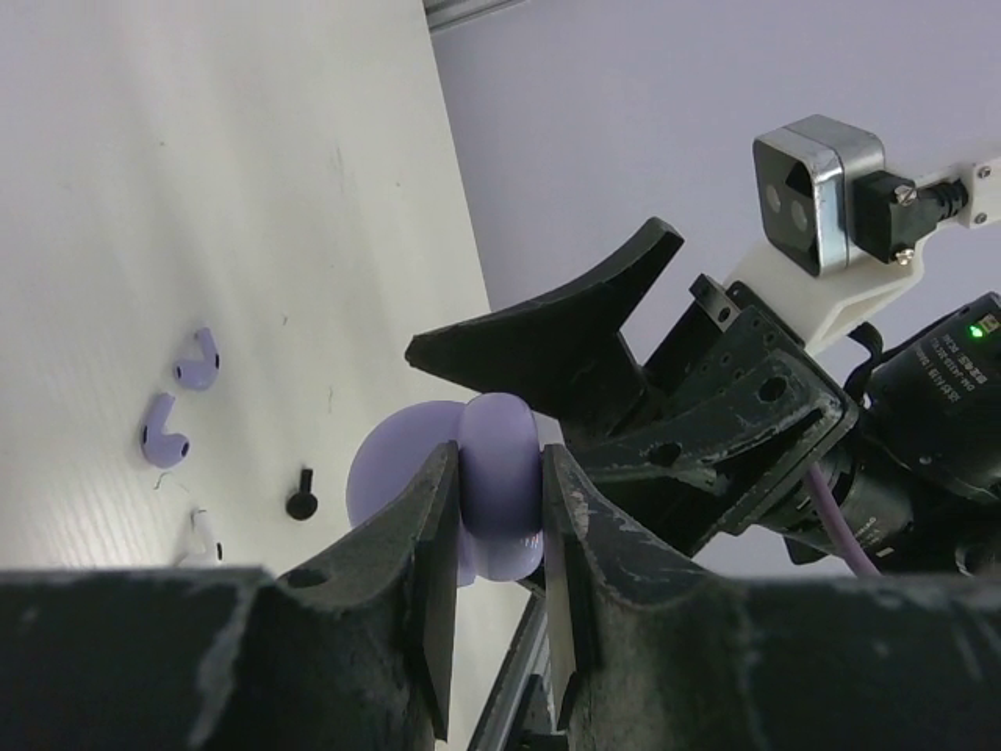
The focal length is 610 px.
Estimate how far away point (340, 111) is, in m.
0.449
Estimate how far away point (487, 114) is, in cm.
73.9
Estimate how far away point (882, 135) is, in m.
0.635
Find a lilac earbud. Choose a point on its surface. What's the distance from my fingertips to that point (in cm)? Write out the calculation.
Where the fingertips would meet: pixel (500, 453), depth ≈ 14.9 cm
Lilac earbud: pixel (165, 449), depth ≈ 24.7 cm
Ahead = object depth - fingertip depth = 24.7 - 14.9 = 9.8 cm
Right of the fingertips ≈ -13.9 cm
Down from the fingertips ≈ 1.2 cm
Total distance = √(ahead² + right² + down²) = √(9.8² + (-13.9)² + 1.2²) = 17.0 cm
